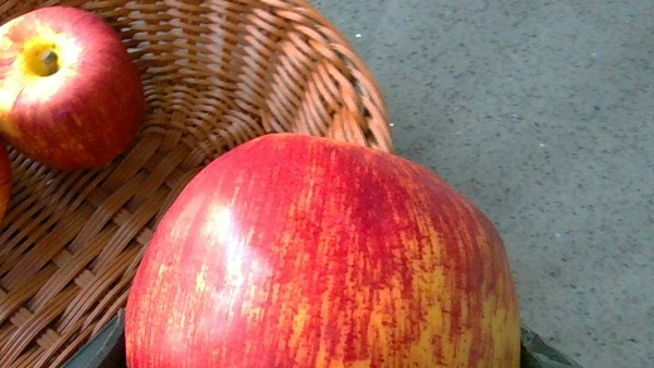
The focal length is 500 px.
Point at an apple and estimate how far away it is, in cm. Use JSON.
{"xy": [319, 315], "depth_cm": 6.7}
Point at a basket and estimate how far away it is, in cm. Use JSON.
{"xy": [238, 27], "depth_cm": 25.0}
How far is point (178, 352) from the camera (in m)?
0.07
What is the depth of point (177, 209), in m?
0.09
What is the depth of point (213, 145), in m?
0.26
